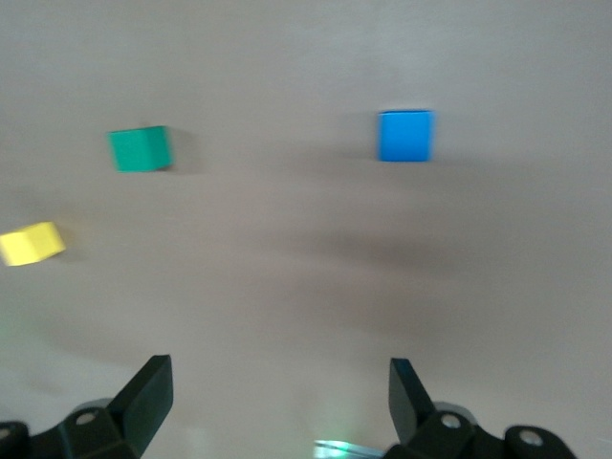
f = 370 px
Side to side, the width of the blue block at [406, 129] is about 5.0cm.
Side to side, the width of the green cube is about 6.6cm.
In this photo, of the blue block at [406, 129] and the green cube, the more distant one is the green cube.
